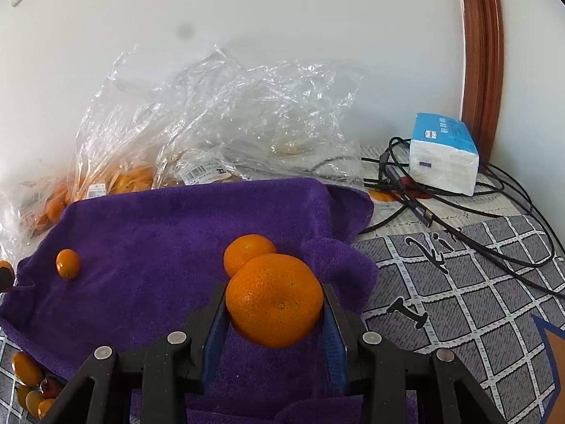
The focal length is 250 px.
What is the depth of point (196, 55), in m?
0.287
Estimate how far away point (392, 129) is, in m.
0.364
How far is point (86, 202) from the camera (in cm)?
26.5
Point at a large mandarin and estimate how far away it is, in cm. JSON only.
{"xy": [274, 299], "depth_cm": 9.4}
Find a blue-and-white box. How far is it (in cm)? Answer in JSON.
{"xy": [444, 160], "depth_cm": 23.3}
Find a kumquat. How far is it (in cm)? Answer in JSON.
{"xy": [67, 262], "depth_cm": 19.7}
